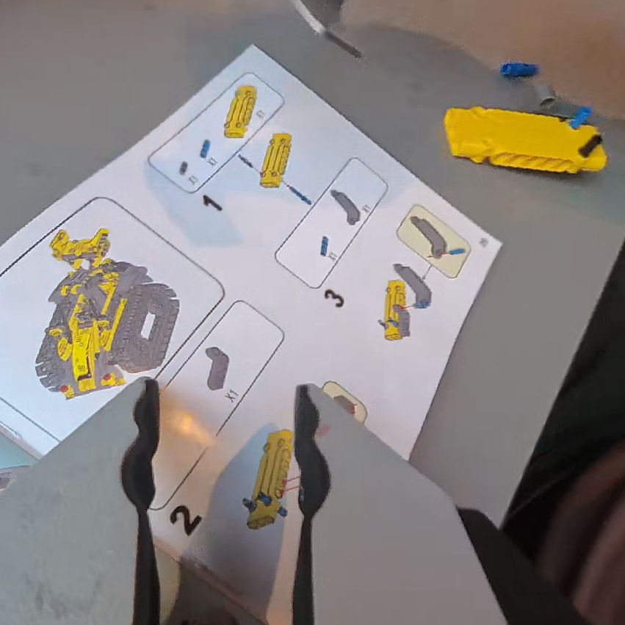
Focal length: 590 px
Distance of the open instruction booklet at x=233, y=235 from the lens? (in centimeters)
20.1 cm
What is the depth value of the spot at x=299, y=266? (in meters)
0.209 m
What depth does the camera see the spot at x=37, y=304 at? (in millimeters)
152 mm
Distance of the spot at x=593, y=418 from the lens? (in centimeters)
36.2 cm
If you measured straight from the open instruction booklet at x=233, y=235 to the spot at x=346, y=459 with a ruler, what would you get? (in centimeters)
11.4 cm
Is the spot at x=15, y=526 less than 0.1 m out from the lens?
yes
